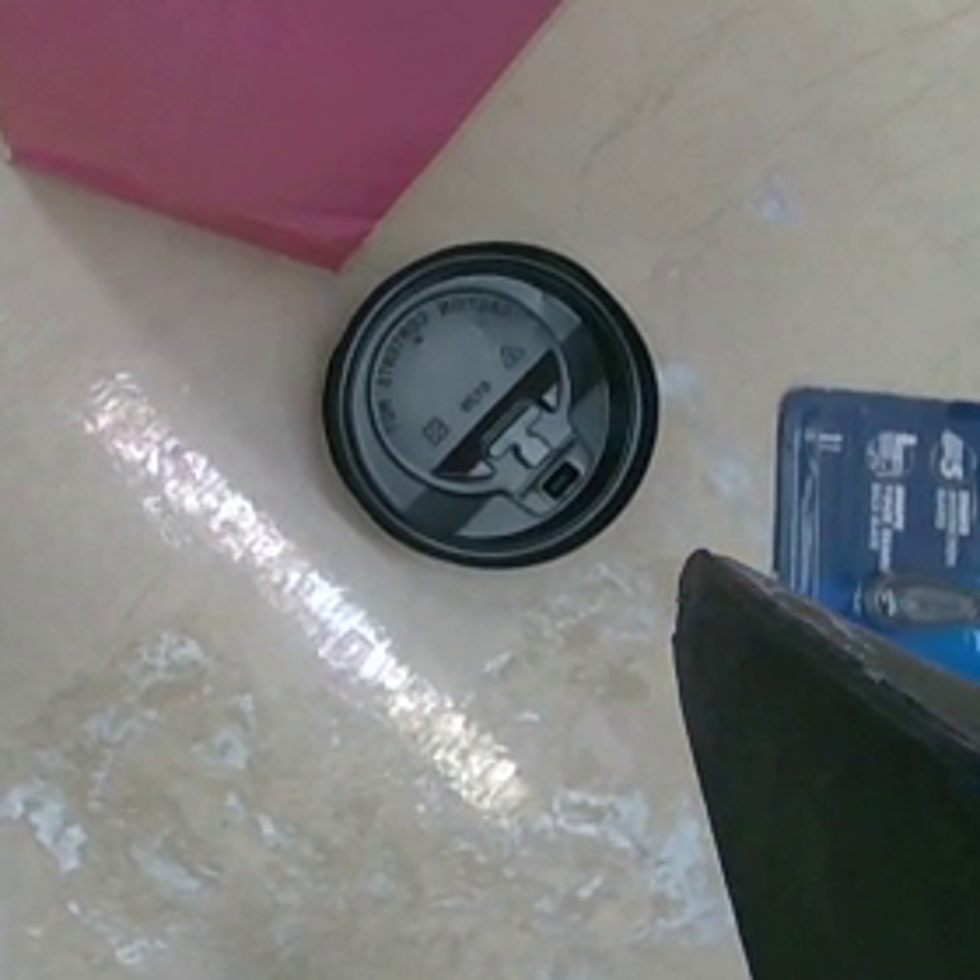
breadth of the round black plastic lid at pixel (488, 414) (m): 0.09
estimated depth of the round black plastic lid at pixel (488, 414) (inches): 16
